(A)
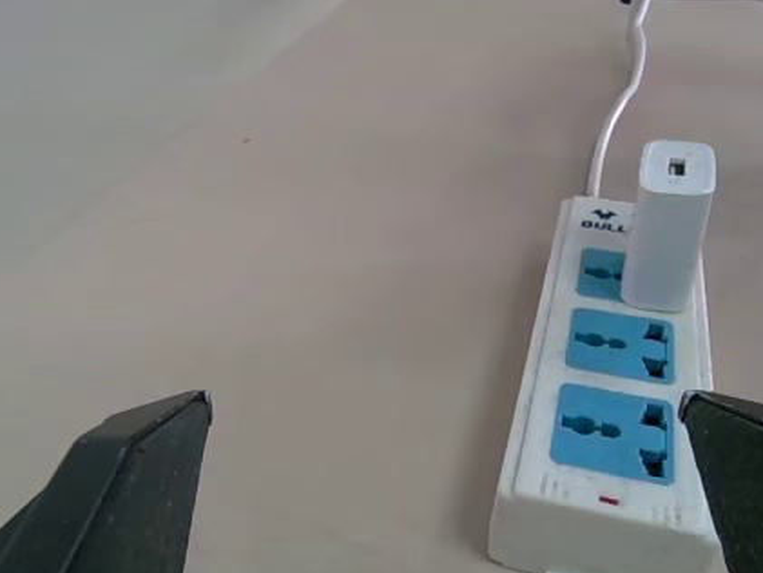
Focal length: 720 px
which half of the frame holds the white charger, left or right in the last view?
right
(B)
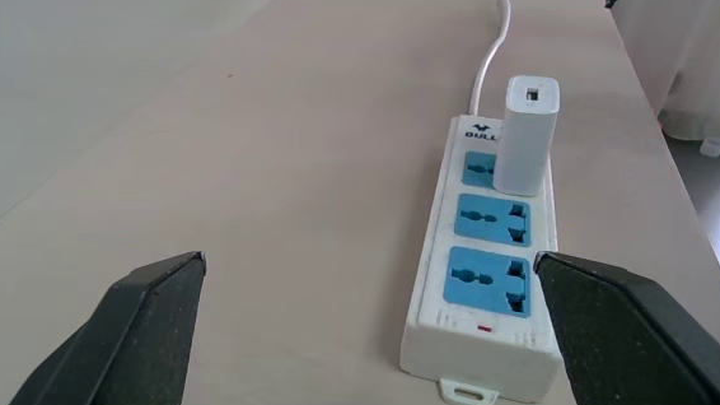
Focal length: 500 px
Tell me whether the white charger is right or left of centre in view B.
right
